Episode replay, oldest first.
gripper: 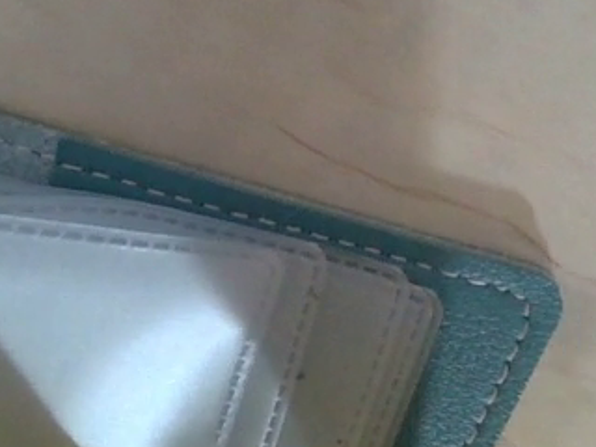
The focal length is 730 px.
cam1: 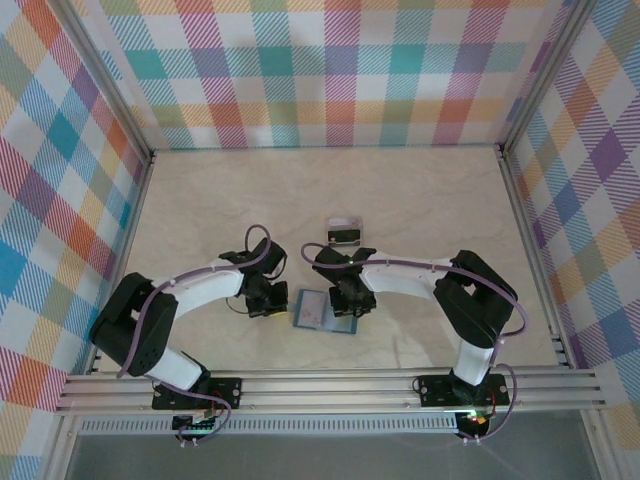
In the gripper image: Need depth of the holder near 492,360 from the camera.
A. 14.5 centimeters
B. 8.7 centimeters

B

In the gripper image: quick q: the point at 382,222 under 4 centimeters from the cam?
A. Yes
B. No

B

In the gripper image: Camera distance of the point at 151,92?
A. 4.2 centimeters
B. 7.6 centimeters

B

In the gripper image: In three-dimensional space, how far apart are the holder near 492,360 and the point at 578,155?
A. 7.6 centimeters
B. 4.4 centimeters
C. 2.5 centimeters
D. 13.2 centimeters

C

